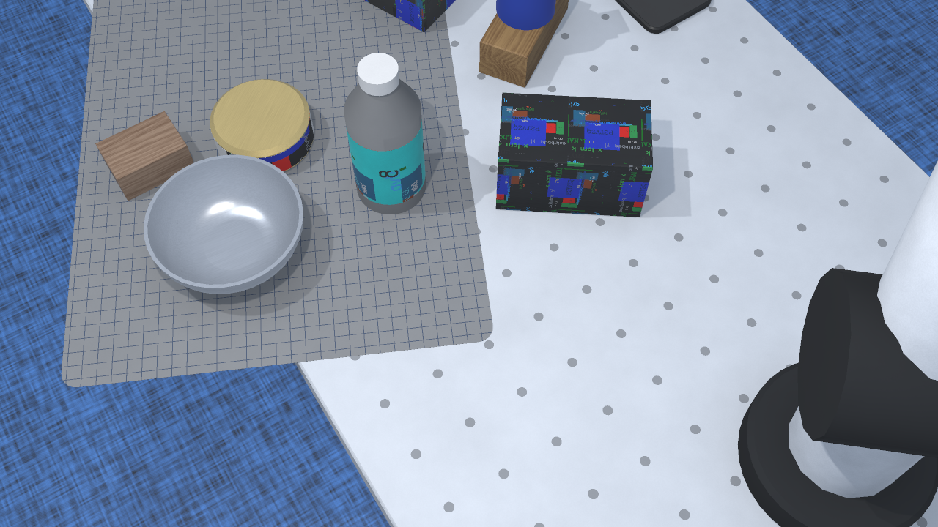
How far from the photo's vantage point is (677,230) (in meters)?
0.832

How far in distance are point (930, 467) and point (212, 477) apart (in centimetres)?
114.2

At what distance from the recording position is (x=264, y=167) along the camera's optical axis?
2.676ft

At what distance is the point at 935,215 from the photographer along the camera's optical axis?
0.494m

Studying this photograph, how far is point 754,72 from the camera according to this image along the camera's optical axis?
91.8 cm

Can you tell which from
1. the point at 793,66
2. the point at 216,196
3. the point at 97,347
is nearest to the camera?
the point at 97,347

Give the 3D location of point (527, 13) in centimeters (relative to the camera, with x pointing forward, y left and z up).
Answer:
(86.9, -5.1, 21.8)

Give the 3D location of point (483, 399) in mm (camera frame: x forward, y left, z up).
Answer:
(756, -11, -103)

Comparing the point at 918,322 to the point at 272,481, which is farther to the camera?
the point at 272,481

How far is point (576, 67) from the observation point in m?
0.921

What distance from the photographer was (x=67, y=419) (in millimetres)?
1606

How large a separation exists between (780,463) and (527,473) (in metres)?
0.177

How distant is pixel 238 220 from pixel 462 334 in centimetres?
21.4

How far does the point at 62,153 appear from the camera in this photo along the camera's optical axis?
187.1 centimetres

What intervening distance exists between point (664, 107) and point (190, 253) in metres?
0.432

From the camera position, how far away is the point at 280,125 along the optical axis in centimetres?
84.2

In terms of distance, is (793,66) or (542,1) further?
(793,66)

